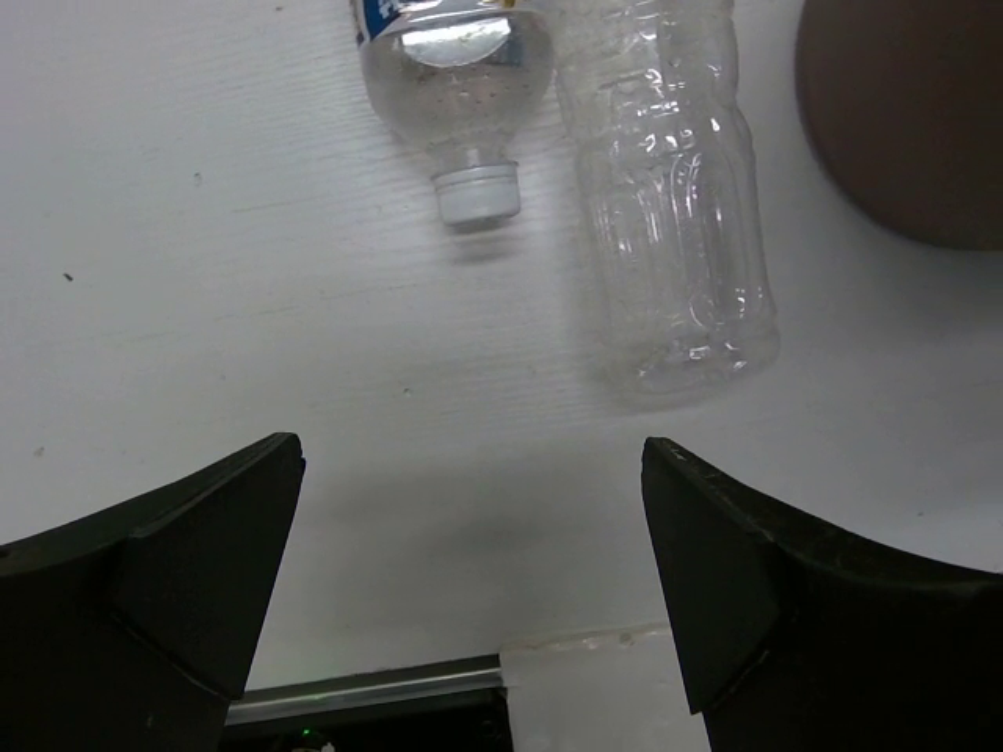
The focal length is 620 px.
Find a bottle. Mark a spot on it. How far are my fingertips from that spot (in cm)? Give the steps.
Where the fingertips would meet: at (467, 451), depth ≈ 14.9 cm
Bottle: at (646, 66), depth ≈ 19.6 cm
Forward = object depth - fingertip depth = 19.6 - 14.9 = 4.7 cm
Right of the fingertips ≈ 5.6 cm
Down from the fingertips ≈ -11.8 cm
Distance = √(forward² + right² + down²) = √(4.7² + 5.6² + (-11.8)²) = 13.9 cm
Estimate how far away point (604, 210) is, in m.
0.215
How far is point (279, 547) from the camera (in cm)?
13.7
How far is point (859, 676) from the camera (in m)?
0.062
